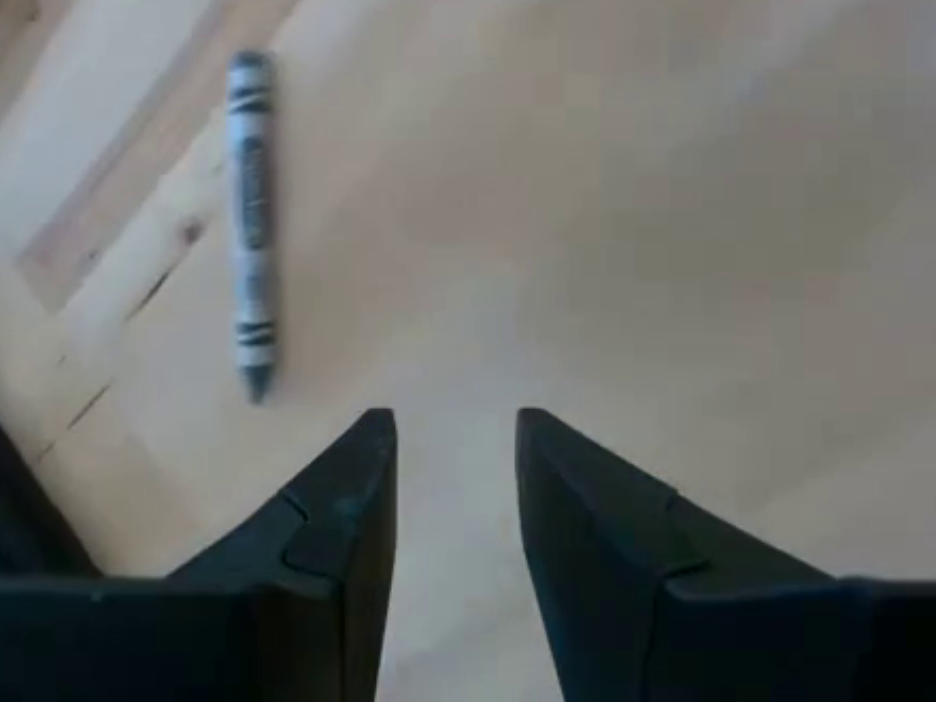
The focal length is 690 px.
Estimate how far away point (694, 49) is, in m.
0.14
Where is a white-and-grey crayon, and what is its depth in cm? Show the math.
Pixel: (252, 67)
Opposite edges: (250, 52), (253, 400)
Size in pixels = sqrt((253 - 250)^2 + (400 - 52)^2) = 348 px
Actual size: about 9.3 cm
Distance = focal length * actual size / size in pixels = 690 * 9.3 / 348 = 18.4 cm
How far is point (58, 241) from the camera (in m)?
0.22
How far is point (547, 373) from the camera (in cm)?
16.0
